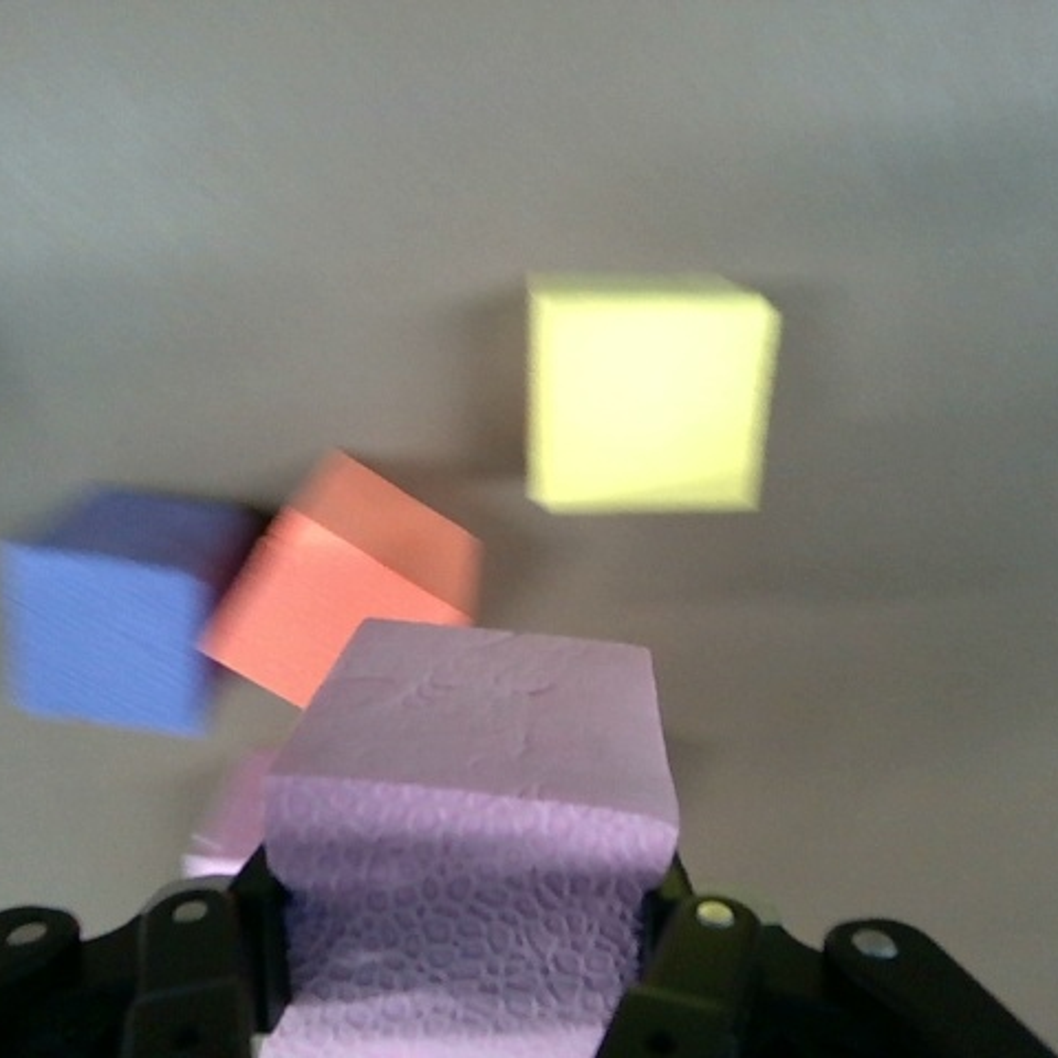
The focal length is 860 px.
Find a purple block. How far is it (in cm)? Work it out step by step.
Location: (470, 810)
Edges: (267, 839), (675, 839)
Size in pixels = 675 - 267 = 408 px
True size ≈ 5.7 cm
Depth = focal length · true size / size in pixels = 860 · 5.7 / 408 = 12.0 cm
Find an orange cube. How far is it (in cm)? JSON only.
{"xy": [353, 552], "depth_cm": 25.5}
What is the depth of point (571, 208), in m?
0.28
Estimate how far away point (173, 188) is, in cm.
27.0
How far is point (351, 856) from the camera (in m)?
0.12
